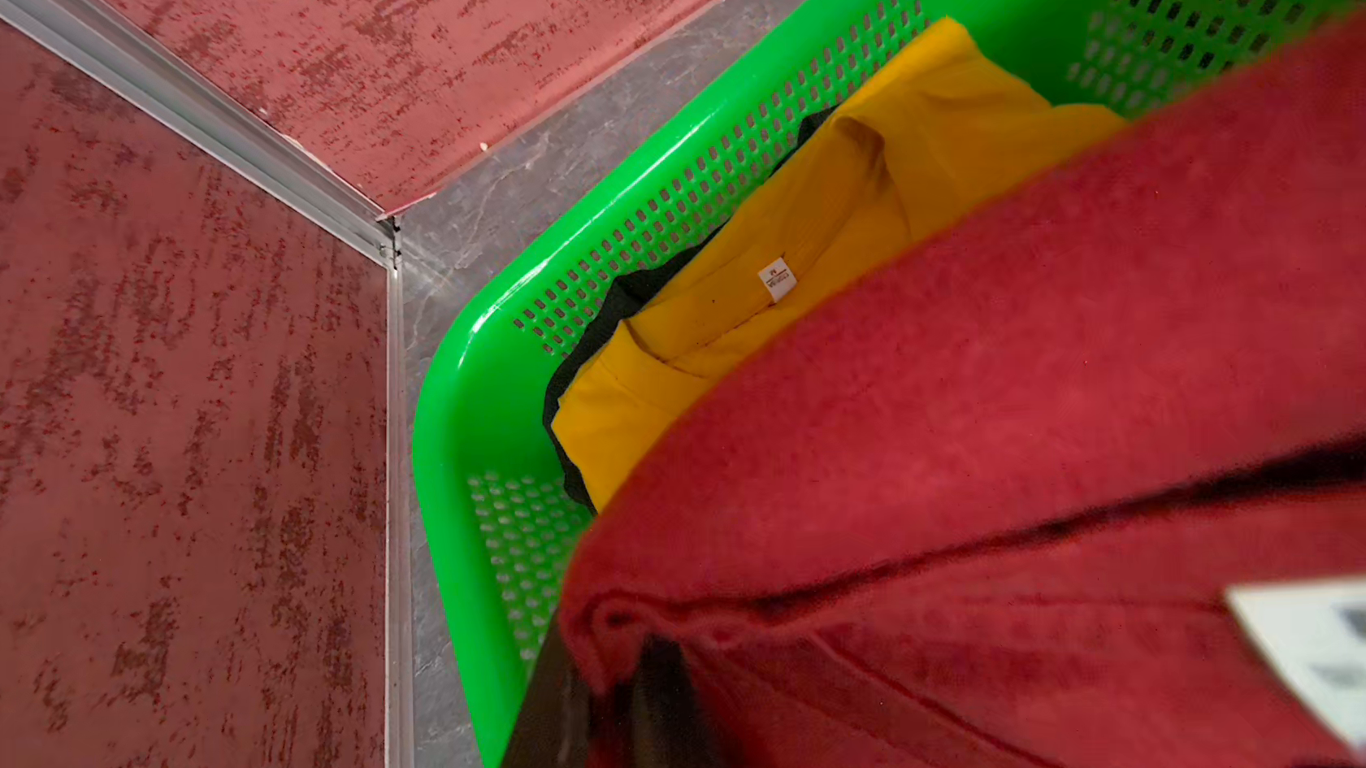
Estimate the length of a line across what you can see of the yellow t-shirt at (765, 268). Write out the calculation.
Real size: about 26.7 cm
Endpoints: (553, 425), (1021, 81)
Size in pixels = sqrt((1021 - 553)^2 + (425 - 81)^2) = 581 px
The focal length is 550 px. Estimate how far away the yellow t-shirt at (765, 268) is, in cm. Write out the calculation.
Depth = focal length * real size / size in pixels = 550 * 26.7 / 581 = 25.3 cm
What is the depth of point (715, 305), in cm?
28.3
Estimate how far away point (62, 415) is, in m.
0.280
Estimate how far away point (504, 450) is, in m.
0.278
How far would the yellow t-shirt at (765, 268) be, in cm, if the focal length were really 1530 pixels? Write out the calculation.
Depth = focal length * real size / size in pixels = 1530 * 26.7 / 581 = 70.3 cm
